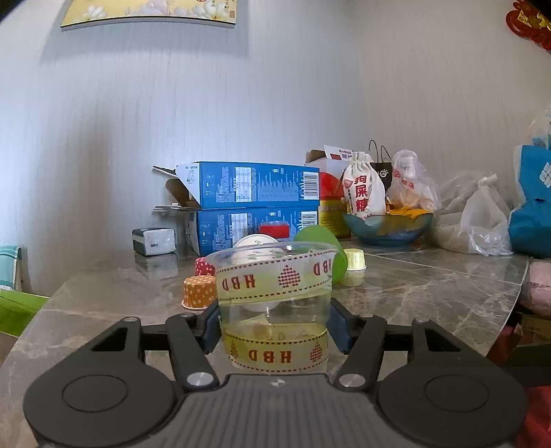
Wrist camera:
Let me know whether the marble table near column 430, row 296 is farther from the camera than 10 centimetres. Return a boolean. True
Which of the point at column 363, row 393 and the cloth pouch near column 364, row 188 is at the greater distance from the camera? The cloth pouch near column 364, row 188
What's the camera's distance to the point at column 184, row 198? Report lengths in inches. 28.9 inches
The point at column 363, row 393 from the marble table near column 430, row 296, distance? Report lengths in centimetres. 26.4 centimetres
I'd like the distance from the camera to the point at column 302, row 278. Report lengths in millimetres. 114 millimetres
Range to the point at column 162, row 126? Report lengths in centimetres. 68.4 centimetres
